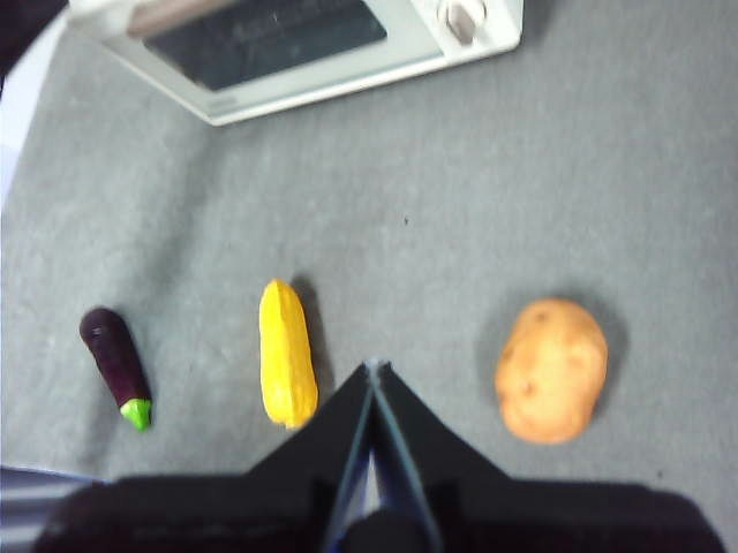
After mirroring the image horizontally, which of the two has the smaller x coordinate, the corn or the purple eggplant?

the corn

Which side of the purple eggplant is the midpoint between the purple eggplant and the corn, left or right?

right

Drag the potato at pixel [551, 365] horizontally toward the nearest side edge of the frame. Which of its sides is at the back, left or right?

left

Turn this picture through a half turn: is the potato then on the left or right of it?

left

